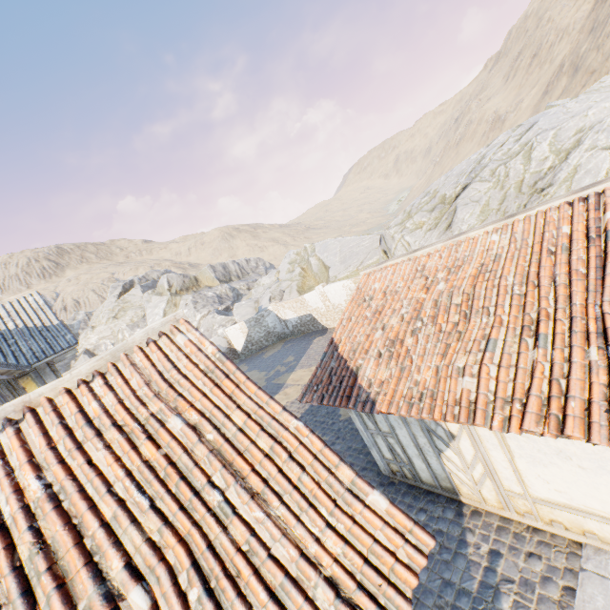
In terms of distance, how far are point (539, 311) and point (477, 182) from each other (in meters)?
13.3

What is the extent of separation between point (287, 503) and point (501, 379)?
9.94ft

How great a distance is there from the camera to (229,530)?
2877 millimetres

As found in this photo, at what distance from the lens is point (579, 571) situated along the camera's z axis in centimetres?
439

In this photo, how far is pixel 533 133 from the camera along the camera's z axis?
1498 centimetres

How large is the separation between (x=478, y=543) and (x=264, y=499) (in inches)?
186

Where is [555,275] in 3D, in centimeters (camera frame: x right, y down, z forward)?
(360, -42, 439)

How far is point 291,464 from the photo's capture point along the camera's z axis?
3.30 meters

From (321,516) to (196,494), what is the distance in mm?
1261

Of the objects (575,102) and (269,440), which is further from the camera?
(575,102)

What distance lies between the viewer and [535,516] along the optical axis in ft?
16.6

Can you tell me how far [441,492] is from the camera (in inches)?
255

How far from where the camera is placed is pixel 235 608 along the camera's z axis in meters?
2.47

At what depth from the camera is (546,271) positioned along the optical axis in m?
4.54

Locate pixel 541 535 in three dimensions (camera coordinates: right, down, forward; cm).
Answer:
(392, 381, 505)

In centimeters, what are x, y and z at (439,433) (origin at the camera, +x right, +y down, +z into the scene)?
(252, 240, 570)

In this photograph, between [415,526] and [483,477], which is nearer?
[415,526]

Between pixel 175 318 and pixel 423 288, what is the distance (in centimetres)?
490

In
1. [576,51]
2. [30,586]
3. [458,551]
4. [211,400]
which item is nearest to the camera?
[30,586]

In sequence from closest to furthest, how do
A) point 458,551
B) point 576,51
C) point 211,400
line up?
point 211,400, point 458,551, point 576,51

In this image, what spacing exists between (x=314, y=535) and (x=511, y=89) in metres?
91.2

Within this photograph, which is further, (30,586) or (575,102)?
(575,102)

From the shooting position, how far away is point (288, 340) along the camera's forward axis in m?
25.3
